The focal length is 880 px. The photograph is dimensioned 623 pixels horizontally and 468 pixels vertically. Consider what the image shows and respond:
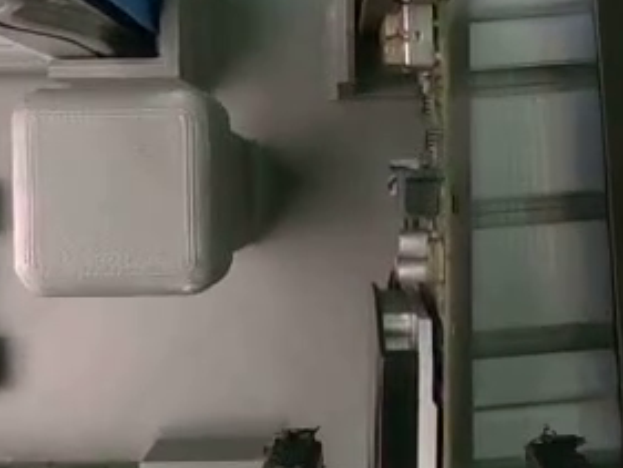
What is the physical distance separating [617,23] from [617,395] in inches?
4.45

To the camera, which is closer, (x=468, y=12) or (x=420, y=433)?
(x=420, y=433)

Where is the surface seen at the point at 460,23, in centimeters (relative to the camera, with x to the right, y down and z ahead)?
(4.5, -6.4, 26.0)

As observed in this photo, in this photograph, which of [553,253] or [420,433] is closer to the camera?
[420,433]

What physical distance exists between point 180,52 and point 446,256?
0.290ft

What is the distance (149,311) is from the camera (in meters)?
0.265

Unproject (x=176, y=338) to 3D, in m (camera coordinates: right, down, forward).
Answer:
(-0.040, 0.031, 0.265)

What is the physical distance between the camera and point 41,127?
0.402 ft

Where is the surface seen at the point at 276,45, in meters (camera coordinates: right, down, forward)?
(-0.010, -0.056, 0.259)

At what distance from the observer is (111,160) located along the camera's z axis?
0.122 metres

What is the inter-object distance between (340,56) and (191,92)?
104 millimetres

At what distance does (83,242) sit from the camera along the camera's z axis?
0.123 metres

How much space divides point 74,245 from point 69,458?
0.542ft

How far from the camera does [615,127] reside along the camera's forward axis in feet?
0.795

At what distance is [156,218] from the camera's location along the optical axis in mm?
122

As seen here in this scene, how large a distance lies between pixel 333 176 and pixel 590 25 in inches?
3.57

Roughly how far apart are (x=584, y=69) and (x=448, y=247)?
107 millimetres

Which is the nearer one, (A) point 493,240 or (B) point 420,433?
(B) point 420,433

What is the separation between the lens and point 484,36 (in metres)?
0.261

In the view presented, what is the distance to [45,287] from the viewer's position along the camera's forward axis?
12.5cm

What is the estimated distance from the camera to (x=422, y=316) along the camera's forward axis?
189 mm
